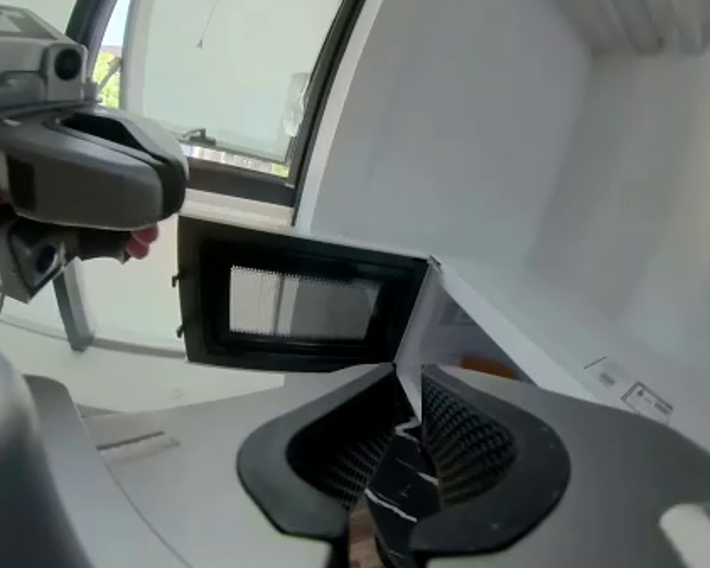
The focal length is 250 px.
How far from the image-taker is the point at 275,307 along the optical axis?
391 millimetres

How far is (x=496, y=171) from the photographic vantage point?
0.720 m

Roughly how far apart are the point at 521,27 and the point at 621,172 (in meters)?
0.621

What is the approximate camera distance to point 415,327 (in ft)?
1.432

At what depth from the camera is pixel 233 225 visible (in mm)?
302

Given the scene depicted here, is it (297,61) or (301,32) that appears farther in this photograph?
(297,61)

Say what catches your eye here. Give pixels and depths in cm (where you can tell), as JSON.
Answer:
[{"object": "food container", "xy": [493, 368]}, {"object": "white microwave", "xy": [446, 317], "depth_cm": 47.3}]

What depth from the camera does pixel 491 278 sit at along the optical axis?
360 mm

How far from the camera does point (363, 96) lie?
20.51 inches

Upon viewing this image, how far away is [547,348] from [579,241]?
856 mm

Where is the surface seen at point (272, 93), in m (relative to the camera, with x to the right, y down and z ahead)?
(-0.373, -0.758, 0.873)

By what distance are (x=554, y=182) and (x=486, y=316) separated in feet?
3.174

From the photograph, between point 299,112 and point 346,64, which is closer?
point 346,64

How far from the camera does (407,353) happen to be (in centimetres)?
46.5

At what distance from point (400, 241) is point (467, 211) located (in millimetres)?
263

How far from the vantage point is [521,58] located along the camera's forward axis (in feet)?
1.681

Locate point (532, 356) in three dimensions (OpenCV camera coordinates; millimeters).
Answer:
(169, 78, 212)
